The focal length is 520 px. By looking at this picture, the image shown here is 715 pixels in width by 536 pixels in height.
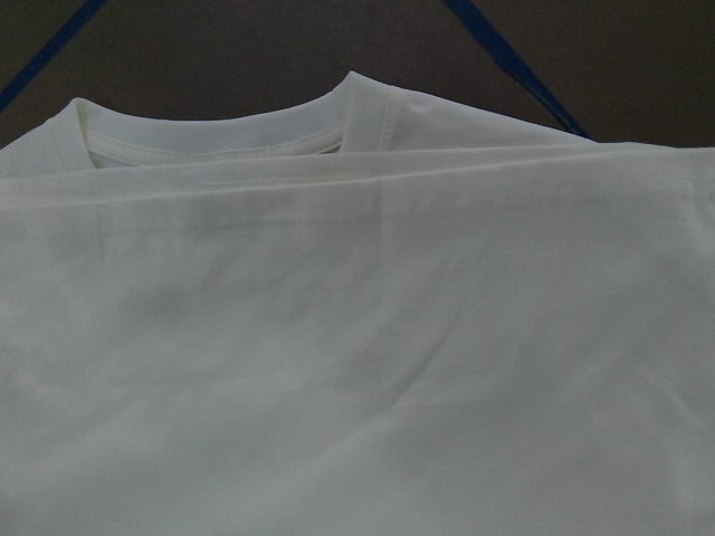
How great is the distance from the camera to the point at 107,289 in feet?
0.975

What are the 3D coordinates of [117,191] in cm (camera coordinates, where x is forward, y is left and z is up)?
(29.5, 13.7, 4.3)

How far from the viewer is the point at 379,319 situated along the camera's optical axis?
263 millimetres

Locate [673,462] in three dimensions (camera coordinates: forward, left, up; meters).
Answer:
(0.232, -0.141, -0.089)

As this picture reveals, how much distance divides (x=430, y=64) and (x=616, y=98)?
88mm

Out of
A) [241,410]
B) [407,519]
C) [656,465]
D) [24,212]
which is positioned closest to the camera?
[656,465]

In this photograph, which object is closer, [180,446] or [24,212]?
[180,446]

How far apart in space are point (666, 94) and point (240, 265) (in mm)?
222

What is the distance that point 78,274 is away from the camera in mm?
301

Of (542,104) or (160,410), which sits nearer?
(542,104)

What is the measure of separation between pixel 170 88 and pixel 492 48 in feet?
0.576

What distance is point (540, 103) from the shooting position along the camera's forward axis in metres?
0.245

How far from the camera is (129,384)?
0.296 metres

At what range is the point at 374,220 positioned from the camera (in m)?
0.263

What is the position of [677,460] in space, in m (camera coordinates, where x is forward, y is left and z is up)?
(0.231, -0.143, -0.087)

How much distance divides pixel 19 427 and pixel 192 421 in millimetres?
117

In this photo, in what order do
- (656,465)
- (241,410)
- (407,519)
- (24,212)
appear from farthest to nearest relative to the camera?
(24,212)
(241,410)
(407,519)
(656,465)

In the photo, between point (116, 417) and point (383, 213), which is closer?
point (383, 213)

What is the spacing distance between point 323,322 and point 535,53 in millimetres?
168

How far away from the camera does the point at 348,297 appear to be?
267 millimetres

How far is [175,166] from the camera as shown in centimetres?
28.7

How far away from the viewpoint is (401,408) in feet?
0.853

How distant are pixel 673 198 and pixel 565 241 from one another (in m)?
0.049
